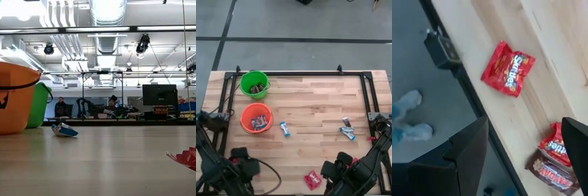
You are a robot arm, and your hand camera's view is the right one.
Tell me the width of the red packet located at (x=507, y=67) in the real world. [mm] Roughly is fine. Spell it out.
sixty-nine millimetres
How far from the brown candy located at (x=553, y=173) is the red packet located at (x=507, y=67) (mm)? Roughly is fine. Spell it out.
one hundred ninety-six millimetres
